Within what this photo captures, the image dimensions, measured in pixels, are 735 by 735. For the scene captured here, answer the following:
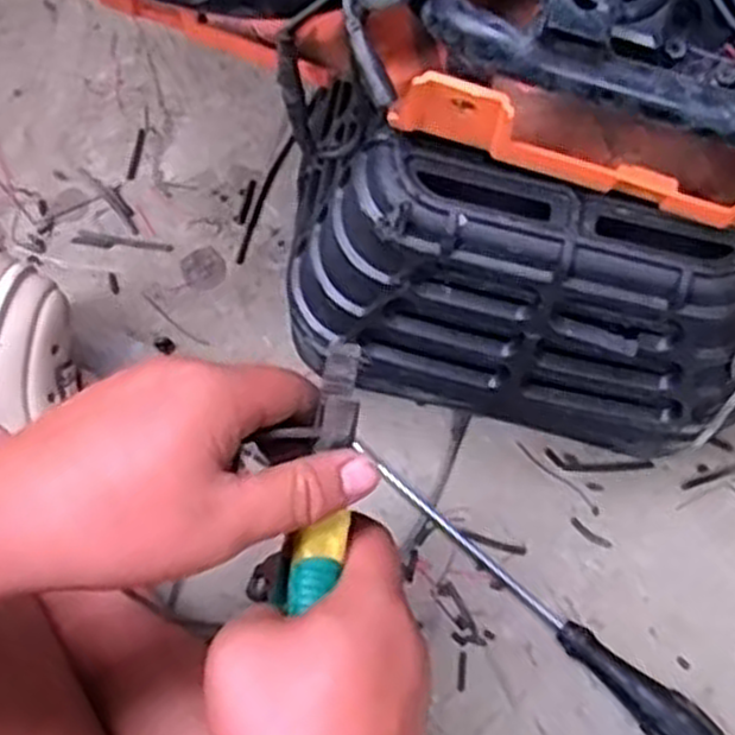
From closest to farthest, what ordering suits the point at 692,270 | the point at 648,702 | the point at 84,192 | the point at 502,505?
the point at 692,270
the point at 648,702
the point at 502,505
the point at 84,192

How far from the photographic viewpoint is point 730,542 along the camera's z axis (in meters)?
0.59

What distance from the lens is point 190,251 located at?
0.65 m

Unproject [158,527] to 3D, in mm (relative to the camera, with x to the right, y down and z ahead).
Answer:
(-70, 54, 318)

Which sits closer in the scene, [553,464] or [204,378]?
[204,378]

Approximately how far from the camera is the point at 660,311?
0.42m

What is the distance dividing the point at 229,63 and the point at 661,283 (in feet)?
1.29

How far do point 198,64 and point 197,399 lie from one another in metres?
0.43

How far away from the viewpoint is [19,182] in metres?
0.66

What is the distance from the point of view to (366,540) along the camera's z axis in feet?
1.22

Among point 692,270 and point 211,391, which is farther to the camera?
point 692,270

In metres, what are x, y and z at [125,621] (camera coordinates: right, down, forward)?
(-0.131, 0.138, 0.514)

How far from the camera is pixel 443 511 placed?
599 mm

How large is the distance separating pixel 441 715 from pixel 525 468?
161 millimetres

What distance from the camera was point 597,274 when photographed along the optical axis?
1.367 feet

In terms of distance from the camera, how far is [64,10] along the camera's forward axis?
0.70 meters

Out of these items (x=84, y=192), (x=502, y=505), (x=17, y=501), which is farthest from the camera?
(x=84, y=192)

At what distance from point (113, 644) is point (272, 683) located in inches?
8.51

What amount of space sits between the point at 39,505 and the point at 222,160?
405 mm

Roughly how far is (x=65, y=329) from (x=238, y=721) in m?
0.30

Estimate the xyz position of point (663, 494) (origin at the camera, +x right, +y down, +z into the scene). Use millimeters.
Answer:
(190, 82, 601)

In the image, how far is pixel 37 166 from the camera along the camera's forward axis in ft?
2.19

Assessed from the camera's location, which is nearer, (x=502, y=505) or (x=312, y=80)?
(x=312, y=80)
